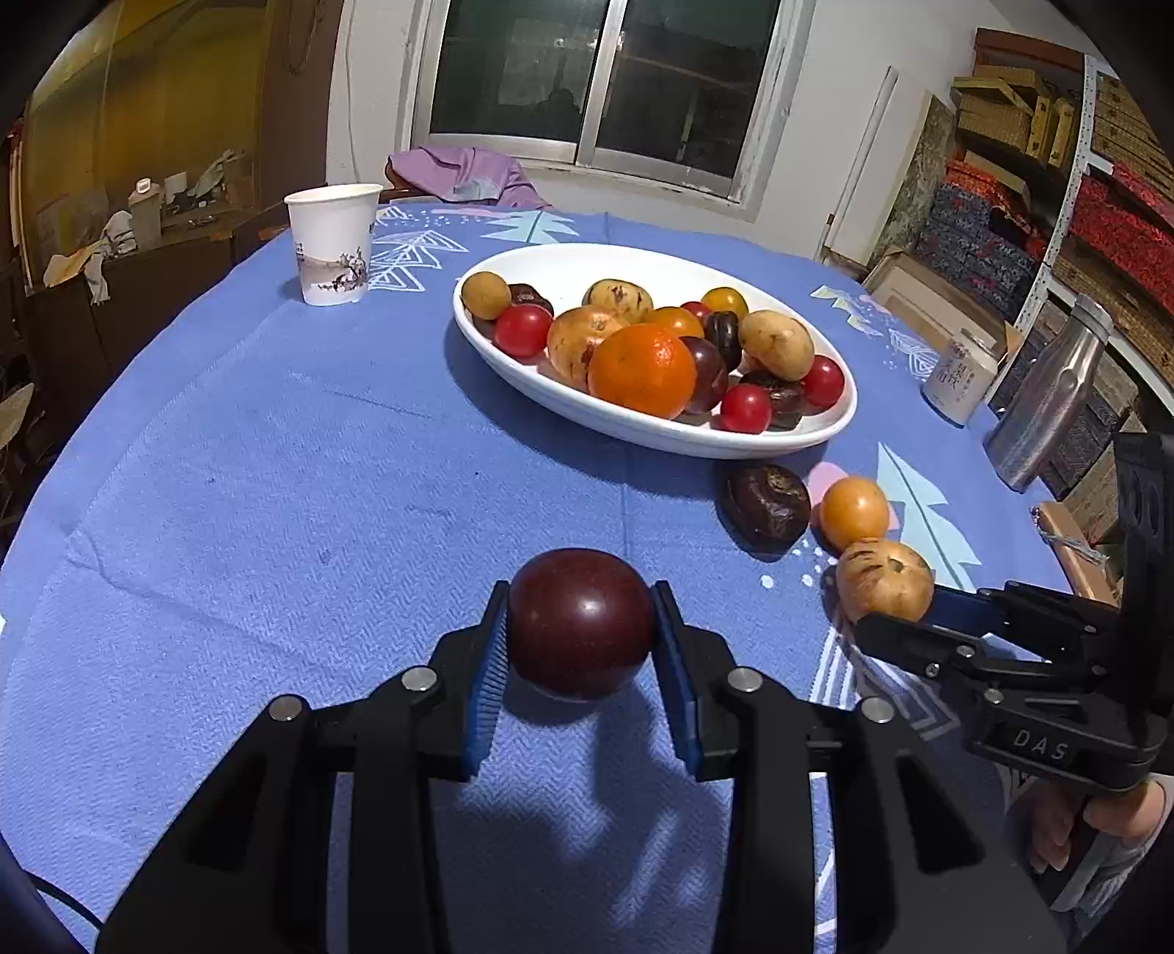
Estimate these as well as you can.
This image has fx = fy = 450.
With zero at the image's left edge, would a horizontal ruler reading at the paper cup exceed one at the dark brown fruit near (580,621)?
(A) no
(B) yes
(A) no
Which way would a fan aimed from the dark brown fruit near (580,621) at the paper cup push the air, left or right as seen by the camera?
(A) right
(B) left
(B) left
